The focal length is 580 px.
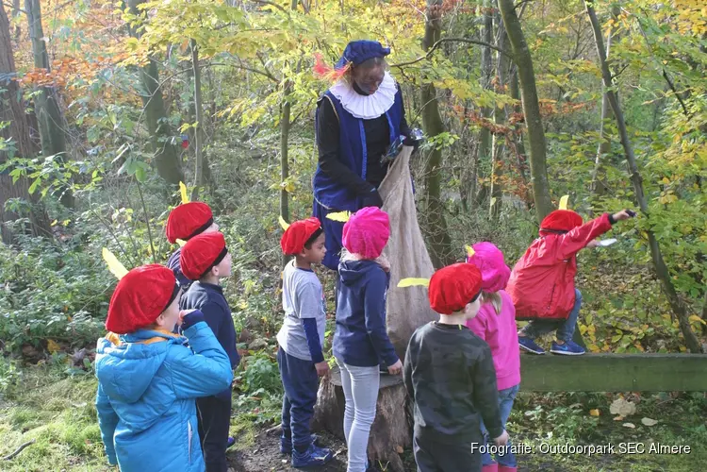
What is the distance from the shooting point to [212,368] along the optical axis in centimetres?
253

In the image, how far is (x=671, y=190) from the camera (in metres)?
5.25

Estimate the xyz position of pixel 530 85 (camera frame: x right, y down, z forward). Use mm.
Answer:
(1382, -1176, 4516)

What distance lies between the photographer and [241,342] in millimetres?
6258

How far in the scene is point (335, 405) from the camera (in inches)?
165

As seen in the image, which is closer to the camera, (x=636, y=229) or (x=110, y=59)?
(x=636, y=229)

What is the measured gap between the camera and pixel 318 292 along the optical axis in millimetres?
3547

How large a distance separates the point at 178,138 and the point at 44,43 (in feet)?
25.4

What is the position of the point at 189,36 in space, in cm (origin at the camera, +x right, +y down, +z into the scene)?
(-127, -154, 447)

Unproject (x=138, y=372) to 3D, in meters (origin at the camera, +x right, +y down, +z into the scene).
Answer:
(-0.89, 0.56, 2.39)

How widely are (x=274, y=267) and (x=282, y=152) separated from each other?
7.80 feet

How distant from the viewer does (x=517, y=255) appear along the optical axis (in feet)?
22.3

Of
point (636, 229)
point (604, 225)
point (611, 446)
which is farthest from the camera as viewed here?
point (636, 229)

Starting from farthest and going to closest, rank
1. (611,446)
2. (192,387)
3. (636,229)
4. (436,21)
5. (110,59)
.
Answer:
(110,59), (436,21), (636,229), (611,446), (192,387)

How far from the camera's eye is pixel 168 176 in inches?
517

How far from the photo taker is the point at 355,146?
385 cm

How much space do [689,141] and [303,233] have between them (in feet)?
12.6

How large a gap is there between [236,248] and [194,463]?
542cm

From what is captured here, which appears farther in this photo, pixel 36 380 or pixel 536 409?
pixel 36 380

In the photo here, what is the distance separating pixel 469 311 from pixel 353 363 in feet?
3.04

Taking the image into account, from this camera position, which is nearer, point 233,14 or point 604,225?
point 604,225

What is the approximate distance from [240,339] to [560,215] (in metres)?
3.84

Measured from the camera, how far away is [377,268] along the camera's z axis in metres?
3.21
